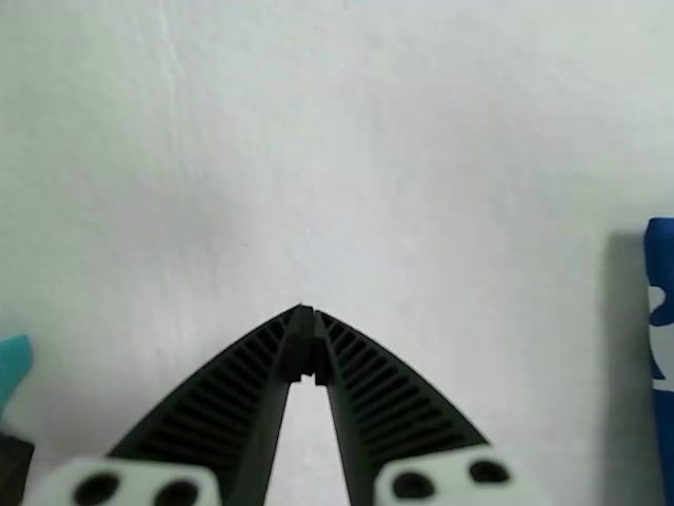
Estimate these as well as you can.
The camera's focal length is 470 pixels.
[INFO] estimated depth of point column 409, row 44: 0.160 metres.
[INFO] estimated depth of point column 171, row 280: 0.177 metres.
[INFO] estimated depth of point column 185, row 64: 0.165 metres.
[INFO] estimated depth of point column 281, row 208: 0.170 metres.
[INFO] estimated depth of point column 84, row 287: 0.179 metres.
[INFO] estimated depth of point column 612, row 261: 0.166 metres.
